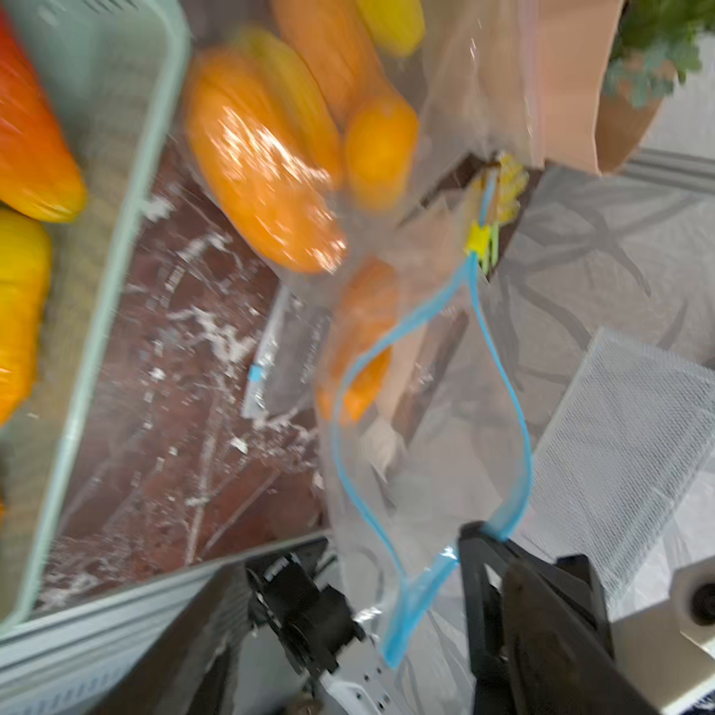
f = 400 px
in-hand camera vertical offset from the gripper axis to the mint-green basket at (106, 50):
0.128 m up
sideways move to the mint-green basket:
0.144 m left
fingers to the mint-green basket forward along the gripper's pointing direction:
0.202 m
